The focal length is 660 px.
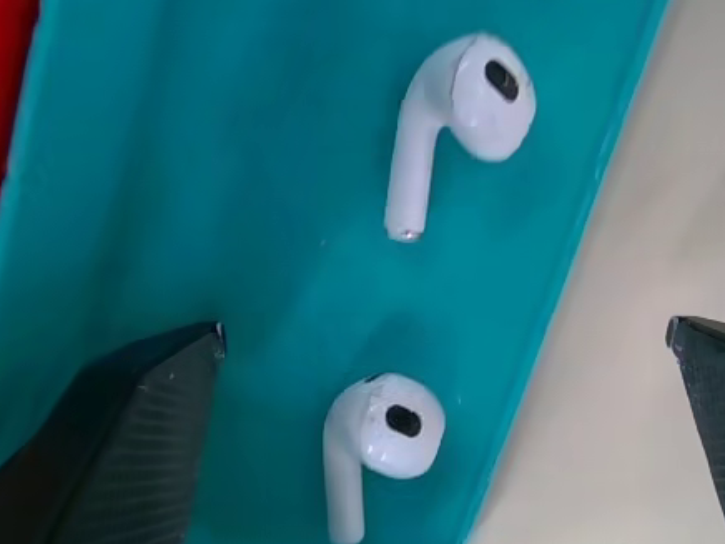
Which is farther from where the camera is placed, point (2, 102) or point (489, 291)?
point (489, 291)

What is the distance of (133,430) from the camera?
69mm

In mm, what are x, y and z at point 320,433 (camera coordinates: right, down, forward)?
(-8, 30, 123)

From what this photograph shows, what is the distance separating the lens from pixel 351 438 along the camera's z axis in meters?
0.114

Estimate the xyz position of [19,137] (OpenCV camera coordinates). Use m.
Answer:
(-0.037, -0.014, 0.073)

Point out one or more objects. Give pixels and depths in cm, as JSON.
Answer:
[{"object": "teal tray", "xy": [223, 135], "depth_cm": 10.5}]

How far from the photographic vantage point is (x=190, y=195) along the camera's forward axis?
0.350 ft

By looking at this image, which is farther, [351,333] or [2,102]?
[351,333]

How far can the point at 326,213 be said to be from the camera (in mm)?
113

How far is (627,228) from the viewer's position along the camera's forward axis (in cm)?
12.0

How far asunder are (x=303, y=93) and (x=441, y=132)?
0.97 inches

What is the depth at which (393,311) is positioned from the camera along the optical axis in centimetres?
12.0

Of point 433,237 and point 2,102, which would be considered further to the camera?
point 433,237

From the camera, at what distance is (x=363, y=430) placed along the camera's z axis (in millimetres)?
112

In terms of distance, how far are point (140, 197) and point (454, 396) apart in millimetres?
68

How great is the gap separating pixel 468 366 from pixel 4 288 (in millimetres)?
80

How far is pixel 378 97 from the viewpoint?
0.109 metres

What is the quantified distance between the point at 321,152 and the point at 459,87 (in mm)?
27
